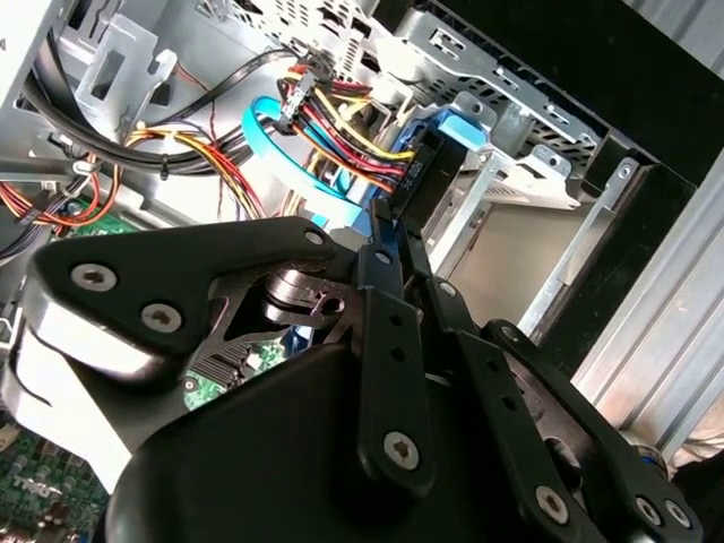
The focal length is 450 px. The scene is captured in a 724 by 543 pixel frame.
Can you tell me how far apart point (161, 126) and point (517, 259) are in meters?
0.245

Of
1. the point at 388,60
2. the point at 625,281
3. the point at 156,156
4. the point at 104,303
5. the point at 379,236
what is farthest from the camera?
the point at 156,156

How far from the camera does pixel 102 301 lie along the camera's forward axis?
0.220ft

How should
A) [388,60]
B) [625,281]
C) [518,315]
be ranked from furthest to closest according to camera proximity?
[518,315], [388,60], [625,281]

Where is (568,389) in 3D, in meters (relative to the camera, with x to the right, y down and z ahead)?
(0.051, 0.029, 0.109)

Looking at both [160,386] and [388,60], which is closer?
[160,386]

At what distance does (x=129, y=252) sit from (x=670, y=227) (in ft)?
0.579

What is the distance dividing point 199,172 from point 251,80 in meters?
0.082

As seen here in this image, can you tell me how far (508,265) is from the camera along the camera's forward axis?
25.3 centimetres

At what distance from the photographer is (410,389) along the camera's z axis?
0.077 meters

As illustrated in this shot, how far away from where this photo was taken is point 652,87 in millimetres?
154

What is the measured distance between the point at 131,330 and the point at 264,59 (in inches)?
10.72

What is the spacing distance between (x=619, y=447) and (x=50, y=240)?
0.336 metres

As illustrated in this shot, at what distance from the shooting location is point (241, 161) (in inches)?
10.31

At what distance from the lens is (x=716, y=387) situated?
0.385 metres

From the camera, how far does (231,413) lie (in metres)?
0.066

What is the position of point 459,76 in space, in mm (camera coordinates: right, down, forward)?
(36, -71, 163)

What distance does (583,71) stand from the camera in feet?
0.492

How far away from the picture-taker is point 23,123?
214 mm

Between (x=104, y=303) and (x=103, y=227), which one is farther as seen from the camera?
(x=103, y=227)

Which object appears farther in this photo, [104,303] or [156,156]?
[156,156]

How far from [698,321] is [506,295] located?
247 mm

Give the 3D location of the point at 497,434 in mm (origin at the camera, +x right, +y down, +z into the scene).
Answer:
(23, 28, 76)
